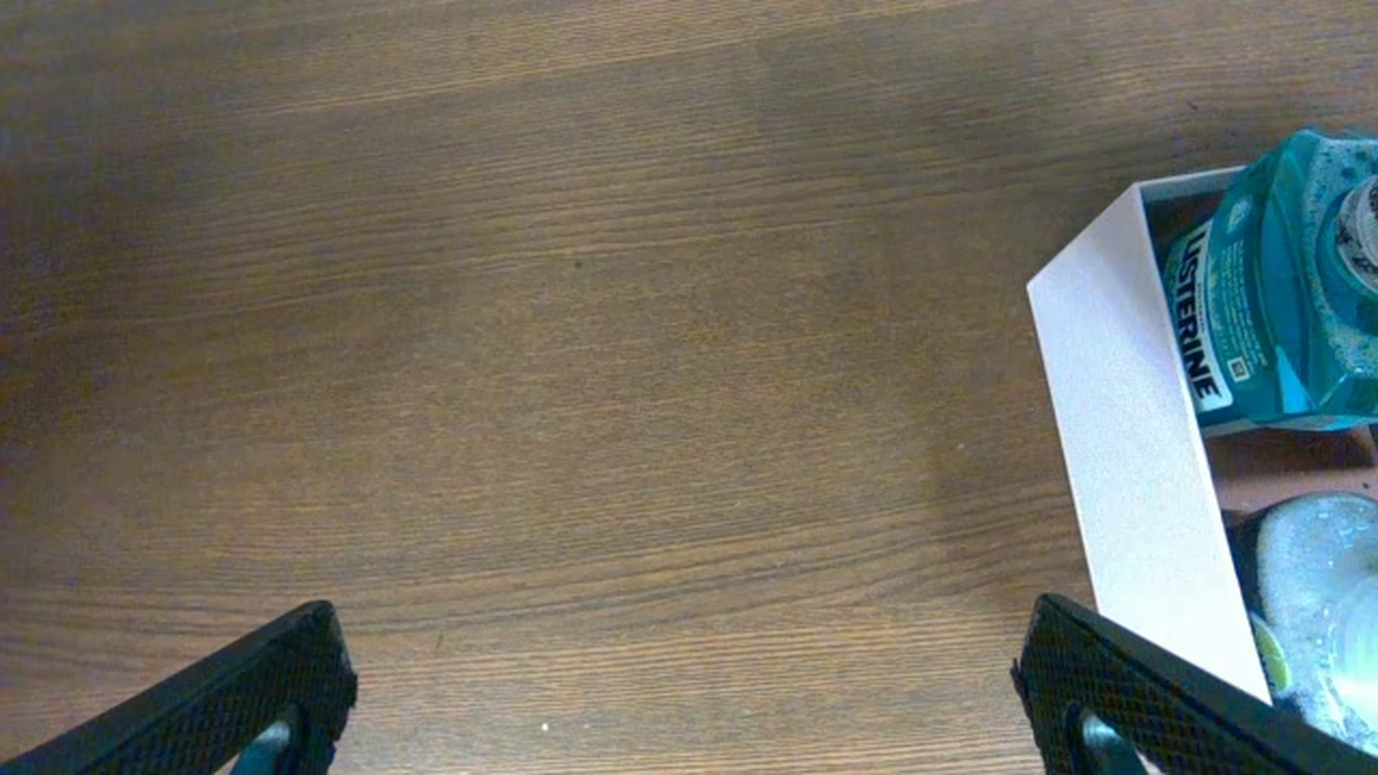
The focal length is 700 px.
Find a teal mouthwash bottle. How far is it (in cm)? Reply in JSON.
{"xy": [1271, 272], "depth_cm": 17.7}
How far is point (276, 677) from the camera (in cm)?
7.9
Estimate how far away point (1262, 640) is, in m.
0.189
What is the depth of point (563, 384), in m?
0.324
